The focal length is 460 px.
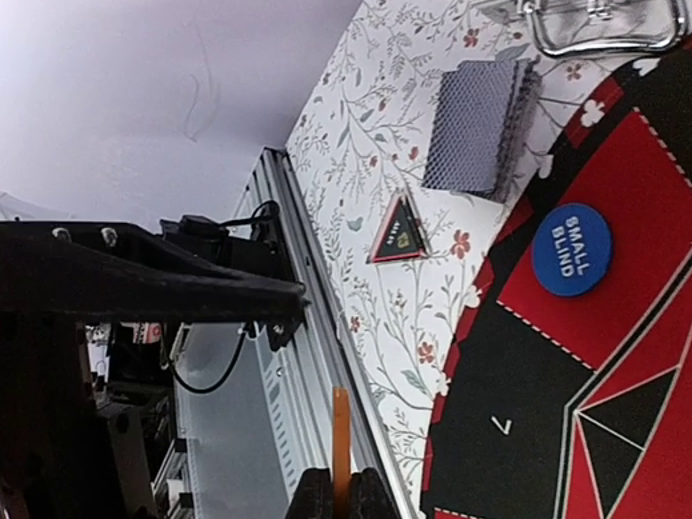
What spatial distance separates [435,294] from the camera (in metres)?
0.31

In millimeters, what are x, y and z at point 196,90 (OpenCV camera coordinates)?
(-206, -234, 577)

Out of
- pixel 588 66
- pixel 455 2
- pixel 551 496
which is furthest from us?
pixel 455 2

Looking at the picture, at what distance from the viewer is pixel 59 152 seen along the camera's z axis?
1.874 ft

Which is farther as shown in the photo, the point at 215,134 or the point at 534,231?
the point at 215,134

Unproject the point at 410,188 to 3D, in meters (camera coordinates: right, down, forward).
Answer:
(0.050, -0.055, 0.351)

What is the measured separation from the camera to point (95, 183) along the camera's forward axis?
62.9cm

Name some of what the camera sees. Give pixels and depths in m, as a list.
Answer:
- blue small-blind button [571,250]: 0.216 m
- orange blind button [342,450]: 0.092 m
- black triangular marker [399,234]: 0.345 m

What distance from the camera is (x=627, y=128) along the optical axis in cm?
19.0

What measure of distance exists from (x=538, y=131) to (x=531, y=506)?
0.21 meters

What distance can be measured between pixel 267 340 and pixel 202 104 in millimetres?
340

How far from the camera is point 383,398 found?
333 millimetres

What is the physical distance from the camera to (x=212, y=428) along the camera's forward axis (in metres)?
0.66

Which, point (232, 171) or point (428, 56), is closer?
point (428, 56)

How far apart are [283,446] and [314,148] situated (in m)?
0.34

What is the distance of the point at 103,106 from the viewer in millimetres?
548

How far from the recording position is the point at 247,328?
23.13 inches

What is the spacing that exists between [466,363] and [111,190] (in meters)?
0.61
